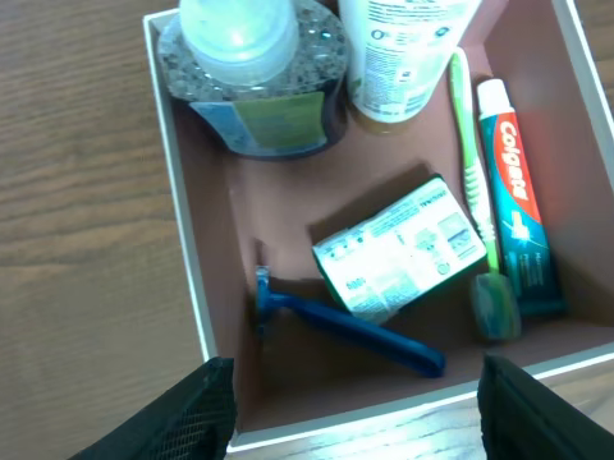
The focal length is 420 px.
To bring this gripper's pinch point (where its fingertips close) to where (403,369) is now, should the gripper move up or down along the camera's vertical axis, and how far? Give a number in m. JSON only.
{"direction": "down", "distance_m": 0.044}

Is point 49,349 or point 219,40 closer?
point 219,40

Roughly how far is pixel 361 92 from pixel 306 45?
0.055 m

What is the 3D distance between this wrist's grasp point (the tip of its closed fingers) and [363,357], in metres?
0.163

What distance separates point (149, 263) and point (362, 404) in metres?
0.165

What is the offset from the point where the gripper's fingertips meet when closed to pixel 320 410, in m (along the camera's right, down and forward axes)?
(-0.003, 0.045, 0.086)

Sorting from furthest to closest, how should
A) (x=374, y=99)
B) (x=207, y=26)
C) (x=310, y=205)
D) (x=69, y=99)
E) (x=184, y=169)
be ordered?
1. (x=69, y=99)
2. (x=310, y=205)
3. (x=374, y=99)
4. (x=184, y=169)
5. (x=207, y=26)

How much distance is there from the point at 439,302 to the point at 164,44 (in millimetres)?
200

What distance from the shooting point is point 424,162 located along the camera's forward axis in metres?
0.262

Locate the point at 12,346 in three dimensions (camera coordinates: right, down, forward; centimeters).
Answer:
(-18.0, 7.2, 27.2)

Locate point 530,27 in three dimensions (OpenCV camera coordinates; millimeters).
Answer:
(119, -108, 209)

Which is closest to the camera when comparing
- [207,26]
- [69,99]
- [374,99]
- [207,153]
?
[207,26]

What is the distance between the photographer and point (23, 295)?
0.275 m

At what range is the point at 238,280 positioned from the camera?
242mm

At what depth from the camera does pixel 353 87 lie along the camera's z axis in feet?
0.707

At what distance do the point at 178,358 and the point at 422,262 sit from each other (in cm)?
15.8

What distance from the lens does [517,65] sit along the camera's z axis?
0.753 feet

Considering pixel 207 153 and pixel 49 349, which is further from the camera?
pixel 49 349

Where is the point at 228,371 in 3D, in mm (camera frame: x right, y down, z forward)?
(-17, 31, 93)

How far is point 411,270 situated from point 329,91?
10.5cm

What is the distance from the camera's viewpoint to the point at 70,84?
0.291 m

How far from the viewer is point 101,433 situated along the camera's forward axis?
260 mm

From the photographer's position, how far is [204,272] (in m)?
0.182

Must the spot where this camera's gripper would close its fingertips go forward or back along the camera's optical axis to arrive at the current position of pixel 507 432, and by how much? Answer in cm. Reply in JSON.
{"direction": "back", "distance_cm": 1.8}

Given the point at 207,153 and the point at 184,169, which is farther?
the point at 207,153

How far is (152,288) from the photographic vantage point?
0.268 meters

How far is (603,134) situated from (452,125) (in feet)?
0.333
